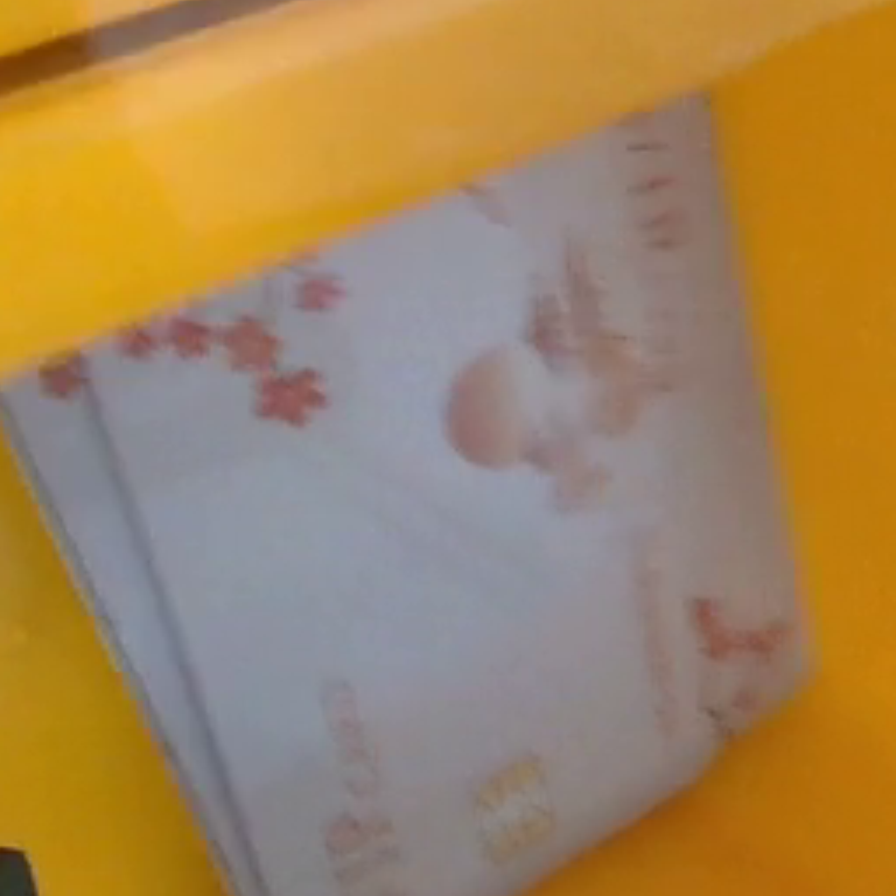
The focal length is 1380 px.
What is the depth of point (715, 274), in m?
0.14
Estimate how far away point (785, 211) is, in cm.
13.5
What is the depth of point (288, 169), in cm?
6.1
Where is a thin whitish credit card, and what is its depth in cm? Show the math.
Pixel: (418, 519)
Opposite edges: (144, 705), (763, 426)
Apparent size = sqrt((763 - 144)^2 + (705 - 426)^2) = 679 px
Real size ≈ 6.9 cm
Depth = focal length * real size / apparent size = 1380 * 6.9 / 679 = 14.0 cm
